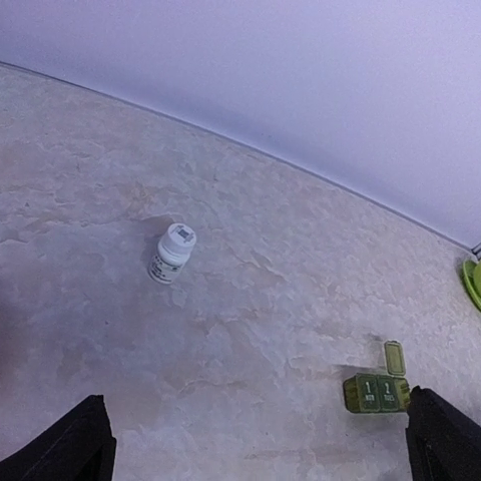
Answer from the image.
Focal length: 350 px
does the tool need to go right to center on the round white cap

No

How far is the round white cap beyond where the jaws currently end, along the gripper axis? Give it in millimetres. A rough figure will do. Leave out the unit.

187

